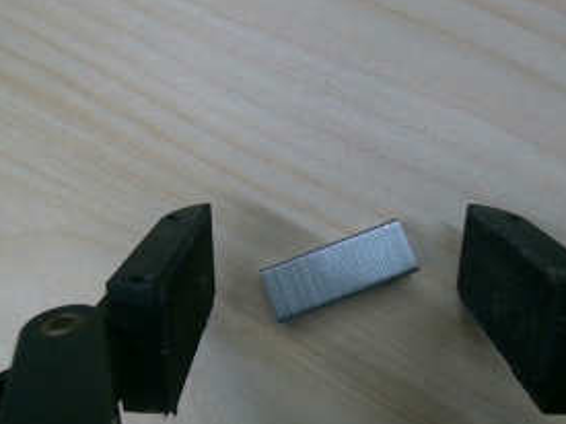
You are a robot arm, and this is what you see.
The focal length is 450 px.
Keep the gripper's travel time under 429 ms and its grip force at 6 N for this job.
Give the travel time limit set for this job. Under 429 ms
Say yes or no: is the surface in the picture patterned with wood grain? Yes, it has wood grain.
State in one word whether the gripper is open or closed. Open
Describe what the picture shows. A small strip of silver staples lies on a pale wood-grain surface between two black gripper fingers.
